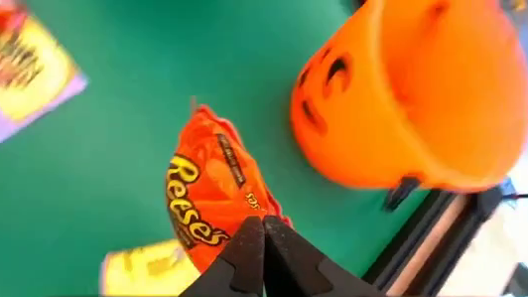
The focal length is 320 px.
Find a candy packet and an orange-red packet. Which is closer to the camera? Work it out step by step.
Candy packet: at (9, 77), depth ≈ 23.8 cm
Orange-red packet: at (216, 190), depth ≈ 12.6 cm
Comparison: 12.6 < 23.8
Answer: orange-red packet
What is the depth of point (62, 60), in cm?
25.7
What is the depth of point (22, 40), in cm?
24.5
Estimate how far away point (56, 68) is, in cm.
25.4
